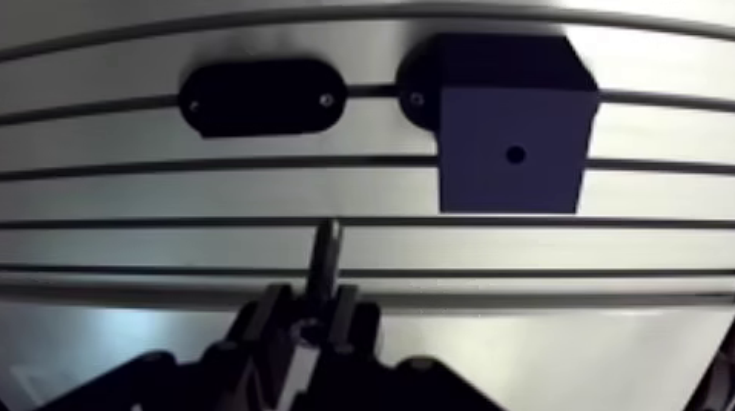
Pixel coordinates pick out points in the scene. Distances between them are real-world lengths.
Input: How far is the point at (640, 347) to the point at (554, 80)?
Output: 29.6 cm.
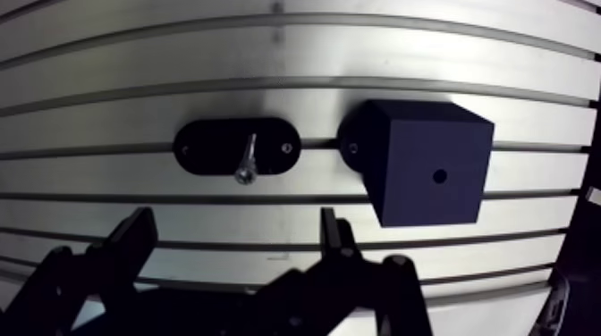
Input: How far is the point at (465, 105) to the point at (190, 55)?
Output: 23.0 cm.
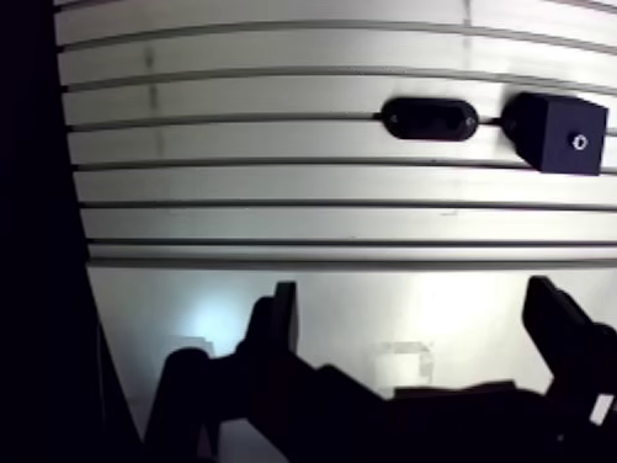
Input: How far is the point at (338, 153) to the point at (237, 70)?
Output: 14.4 cm.
